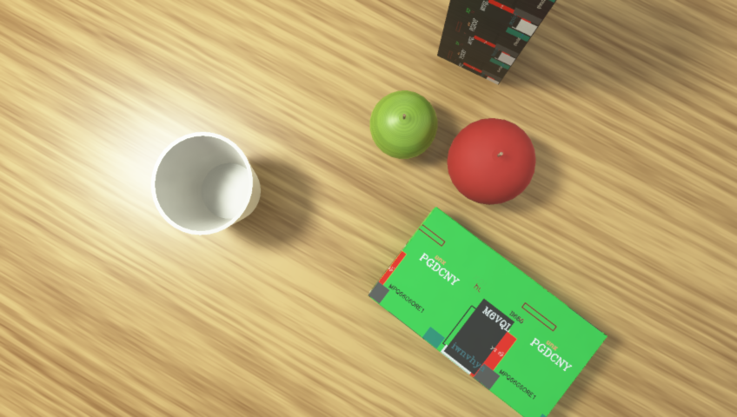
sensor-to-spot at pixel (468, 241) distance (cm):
45.6
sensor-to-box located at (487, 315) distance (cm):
45.2
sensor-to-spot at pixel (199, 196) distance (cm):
50.1
